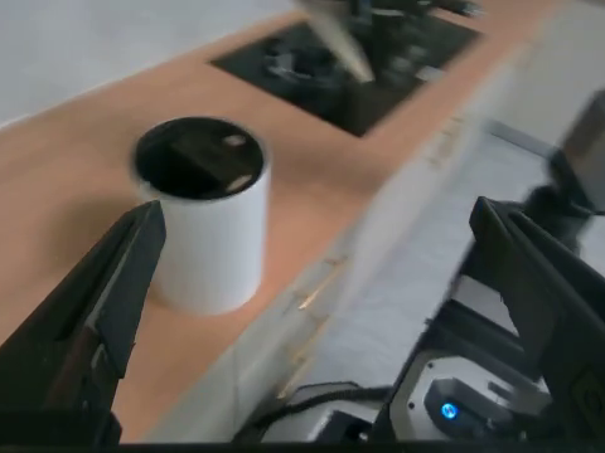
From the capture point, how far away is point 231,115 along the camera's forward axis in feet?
2.731

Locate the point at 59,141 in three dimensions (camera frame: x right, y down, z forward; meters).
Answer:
(-0.421, -0.148, 0.690)

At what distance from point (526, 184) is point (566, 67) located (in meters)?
0.571

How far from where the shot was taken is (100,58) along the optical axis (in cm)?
85.0

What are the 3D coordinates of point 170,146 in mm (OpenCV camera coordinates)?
(-138, -84, 422)

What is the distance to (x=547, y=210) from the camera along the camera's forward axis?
58.5 cm

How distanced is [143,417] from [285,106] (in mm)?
666

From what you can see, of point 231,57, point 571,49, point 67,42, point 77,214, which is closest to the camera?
point 77,214

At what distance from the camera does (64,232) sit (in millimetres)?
569

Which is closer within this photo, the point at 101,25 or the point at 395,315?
the point at 101,25

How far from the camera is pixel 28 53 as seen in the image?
719 mm

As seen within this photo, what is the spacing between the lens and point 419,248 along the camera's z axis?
1.725m

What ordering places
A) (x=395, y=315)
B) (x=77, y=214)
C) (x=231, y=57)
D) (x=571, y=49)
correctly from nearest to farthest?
(x=77, y=214)
(x=231, y=57)
(x=395, y=315)
(x=571, y=49)

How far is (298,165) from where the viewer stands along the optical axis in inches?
29.37

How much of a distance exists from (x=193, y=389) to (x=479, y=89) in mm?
1049

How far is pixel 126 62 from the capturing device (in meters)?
0.906

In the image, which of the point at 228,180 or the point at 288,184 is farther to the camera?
the point at 288,184

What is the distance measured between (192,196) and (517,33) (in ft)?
4.669

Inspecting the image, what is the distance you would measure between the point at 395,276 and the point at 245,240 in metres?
1.256

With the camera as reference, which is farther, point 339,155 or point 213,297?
point 339,155

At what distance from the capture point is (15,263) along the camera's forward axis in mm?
527

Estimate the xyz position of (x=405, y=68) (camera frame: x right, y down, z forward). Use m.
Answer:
(0.271, -0.418, 1.082)

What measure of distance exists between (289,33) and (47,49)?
0.635 meters
